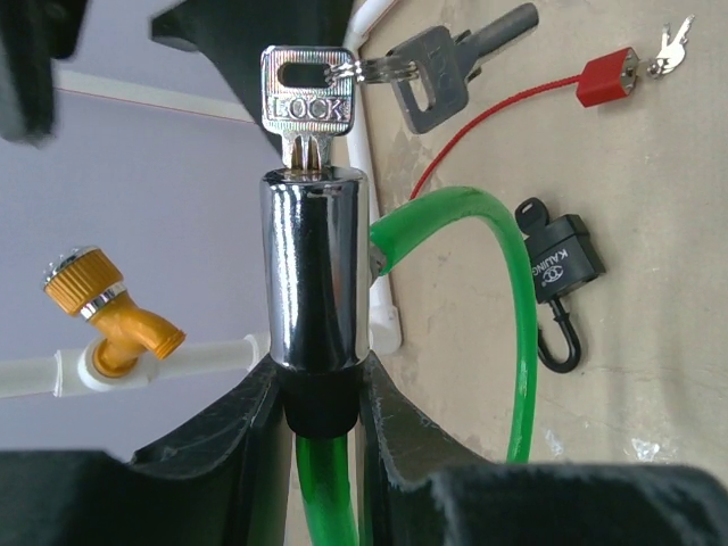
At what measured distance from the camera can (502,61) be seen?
431 mm

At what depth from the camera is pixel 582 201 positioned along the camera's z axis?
14.51 inches

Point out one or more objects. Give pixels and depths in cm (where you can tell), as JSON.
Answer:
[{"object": "green cable", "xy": [526, 330]}, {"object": "chrome lock cylinder", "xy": [314, 267], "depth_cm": 9.6}, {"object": "silver key", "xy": [309, 108], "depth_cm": 9.3}, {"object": "black padlock", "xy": [561, 259], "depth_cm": 35.3}]

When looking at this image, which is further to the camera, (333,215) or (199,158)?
(199,158)

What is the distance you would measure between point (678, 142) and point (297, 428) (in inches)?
13.20

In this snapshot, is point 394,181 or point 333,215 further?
point 394,181

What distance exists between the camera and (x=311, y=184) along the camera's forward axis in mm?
92

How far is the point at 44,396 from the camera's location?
59.8 centimetres

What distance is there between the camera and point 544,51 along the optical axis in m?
0.40

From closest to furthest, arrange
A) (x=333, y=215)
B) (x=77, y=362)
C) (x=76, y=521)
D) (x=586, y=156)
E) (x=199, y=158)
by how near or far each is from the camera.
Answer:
(x=76, y=521) < (x=333, y=215) < (x=77, y=362) < (x=586, y=156) < (x=199, y=158)

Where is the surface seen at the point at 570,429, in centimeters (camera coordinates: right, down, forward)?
(15.7, 11.9, 37.2)

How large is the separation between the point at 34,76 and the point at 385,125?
0.50 metres

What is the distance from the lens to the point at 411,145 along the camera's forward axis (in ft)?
1.73

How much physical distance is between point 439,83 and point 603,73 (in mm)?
292

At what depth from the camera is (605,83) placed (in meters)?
0.33

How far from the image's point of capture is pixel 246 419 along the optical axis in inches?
3.43

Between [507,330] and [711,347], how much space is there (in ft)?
0.49

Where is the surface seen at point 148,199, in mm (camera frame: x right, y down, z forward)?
(-297, -101, 664)
